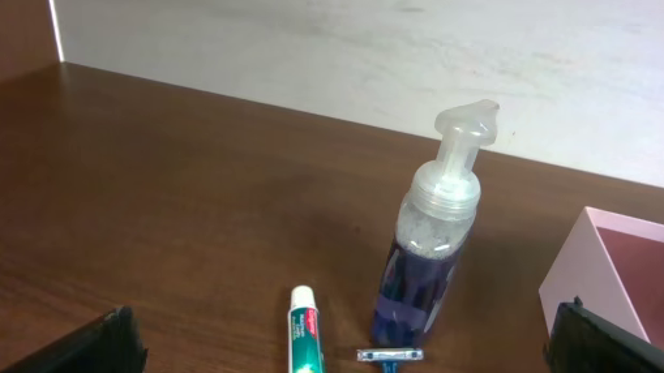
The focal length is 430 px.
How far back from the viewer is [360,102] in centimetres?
61.8

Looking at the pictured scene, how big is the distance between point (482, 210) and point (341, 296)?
22.0 centimetres

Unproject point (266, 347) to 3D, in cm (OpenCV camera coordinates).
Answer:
(-4.4, 11.0, 29.2)

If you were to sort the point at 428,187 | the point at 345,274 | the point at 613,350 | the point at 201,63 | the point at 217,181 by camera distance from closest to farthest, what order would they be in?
the point at 613,350 → the point at 428,187 → the point at 345,274 → the point at 217,181 → the point at 201,63

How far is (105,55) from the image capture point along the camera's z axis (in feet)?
2.170

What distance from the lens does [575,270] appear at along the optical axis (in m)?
0.318

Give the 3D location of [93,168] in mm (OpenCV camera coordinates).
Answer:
(-248, -18, 448)

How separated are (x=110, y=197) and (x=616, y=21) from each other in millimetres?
606

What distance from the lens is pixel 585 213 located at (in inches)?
12.57

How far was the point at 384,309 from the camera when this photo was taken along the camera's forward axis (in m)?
0.287

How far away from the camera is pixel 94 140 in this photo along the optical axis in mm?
497

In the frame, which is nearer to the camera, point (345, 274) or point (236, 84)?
point (345, 274)

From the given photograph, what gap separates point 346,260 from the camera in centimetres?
37.6

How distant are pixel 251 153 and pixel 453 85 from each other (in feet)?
0.954

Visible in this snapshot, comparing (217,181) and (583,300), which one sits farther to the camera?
(217,181)

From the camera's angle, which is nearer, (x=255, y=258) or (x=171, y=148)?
(x=255, y=258)

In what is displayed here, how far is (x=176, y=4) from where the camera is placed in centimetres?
59.9

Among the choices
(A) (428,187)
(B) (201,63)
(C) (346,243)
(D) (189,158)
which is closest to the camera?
(A) (428,187)

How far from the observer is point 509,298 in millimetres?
361

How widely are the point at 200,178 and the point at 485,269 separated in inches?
11.99

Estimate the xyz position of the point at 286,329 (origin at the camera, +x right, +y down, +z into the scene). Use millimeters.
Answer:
(-33, 102, 306)

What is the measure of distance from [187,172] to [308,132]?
185 millimetres

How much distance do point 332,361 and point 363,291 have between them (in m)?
0.072
